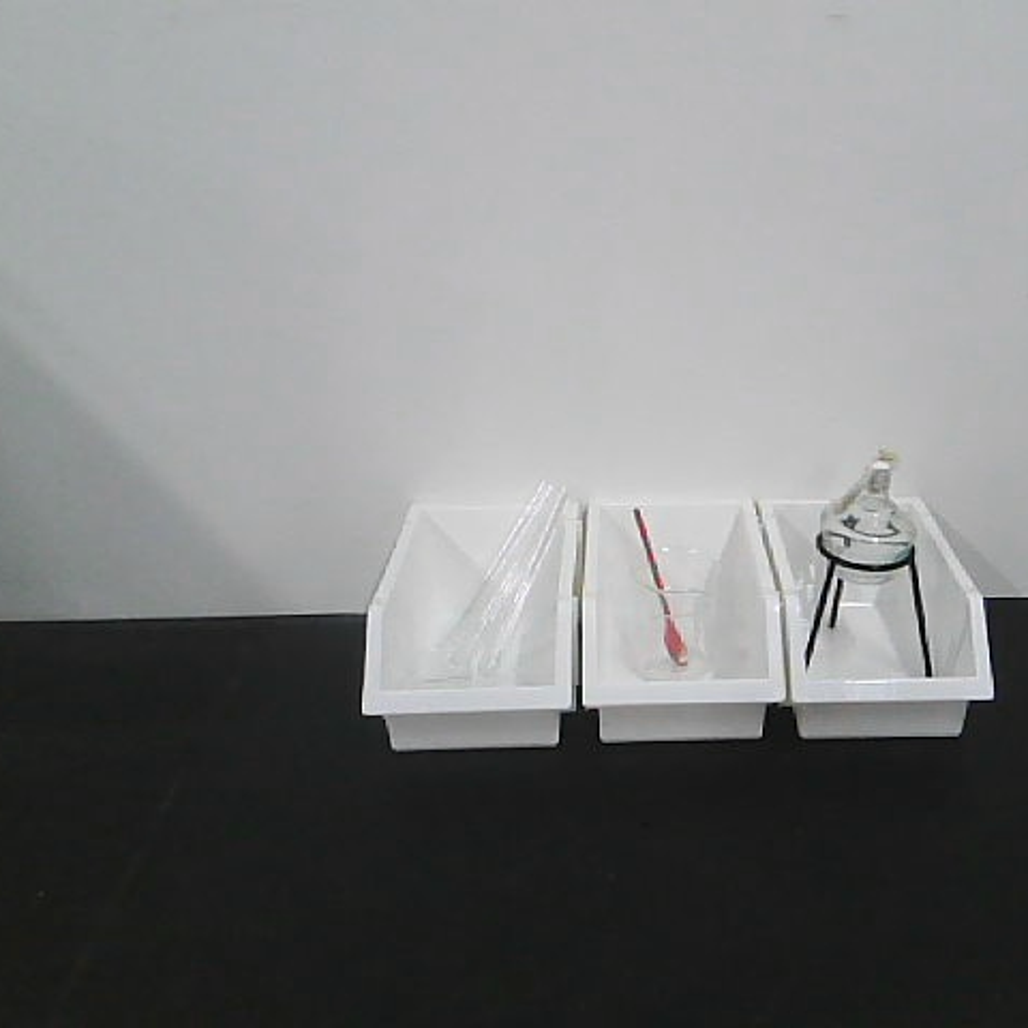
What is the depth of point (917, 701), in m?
0.81
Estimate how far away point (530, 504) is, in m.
0.97
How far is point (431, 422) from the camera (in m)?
0.94
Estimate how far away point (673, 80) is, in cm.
83.4
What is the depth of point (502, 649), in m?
0.92
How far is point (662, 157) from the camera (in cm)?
85.7
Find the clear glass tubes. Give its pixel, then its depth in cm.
(515, 581), 97.0 cm
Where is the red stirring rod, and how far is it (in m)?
(673, 635), 0.928 m
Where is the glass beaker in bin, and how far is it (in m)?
(671, 622), 0.927 m
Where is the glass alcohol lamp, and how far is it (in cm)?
(868, 512), 85.1 cm
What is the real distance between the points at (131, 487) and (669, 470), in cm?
48.7
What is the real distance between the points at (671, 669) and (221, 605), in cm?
44.2
